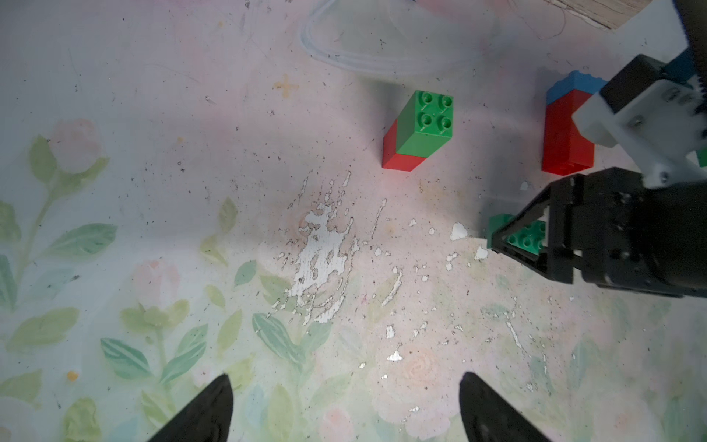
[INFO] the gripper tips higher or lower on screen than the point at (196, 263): Lower
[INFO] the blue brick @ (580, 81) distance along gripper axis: 251 millimetres
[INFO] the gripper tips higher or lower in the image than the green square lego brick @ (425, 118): Lower
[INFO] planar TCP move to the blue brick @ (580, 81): Right by 257 millimetres, then up by 107 millimetres
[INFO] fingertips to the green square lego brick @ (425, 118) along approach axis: 143 millimetres
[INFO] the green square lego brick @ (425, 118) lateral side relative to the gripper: Right
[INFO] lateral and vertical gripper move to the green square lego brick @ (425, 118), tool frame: Right by 61 millimetres, then up by 78 millimetres
